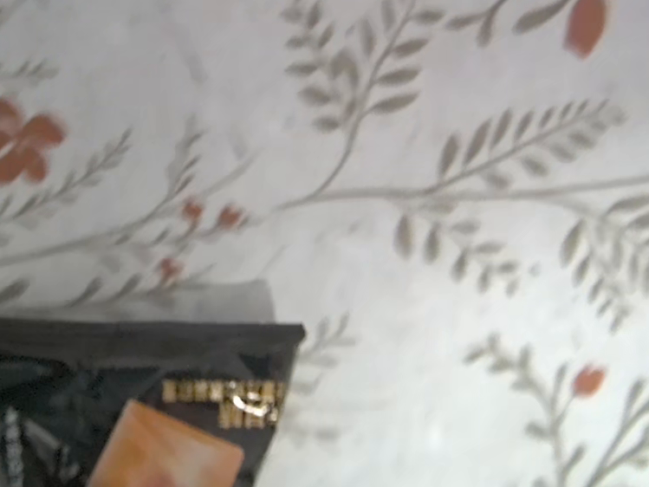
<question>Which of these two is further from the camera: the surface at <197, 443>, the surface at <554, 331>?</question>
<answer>surface at <554, 331></answer>
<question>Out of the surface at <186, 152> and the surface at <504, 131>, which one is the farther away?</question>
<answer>surface at <504, 131></answer>
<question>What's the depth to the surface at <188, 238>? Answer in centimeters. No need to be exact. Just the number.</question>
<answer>9</answer>
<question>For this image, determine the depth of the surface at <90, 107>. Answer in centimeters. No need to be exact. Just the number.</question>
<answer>8</answer>
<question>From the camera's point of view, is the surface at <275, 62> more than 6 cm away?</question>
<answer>Yep.</answer>
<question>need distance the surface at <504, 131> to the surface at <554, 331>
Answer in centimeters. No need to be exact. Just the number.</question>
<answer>4</answer>
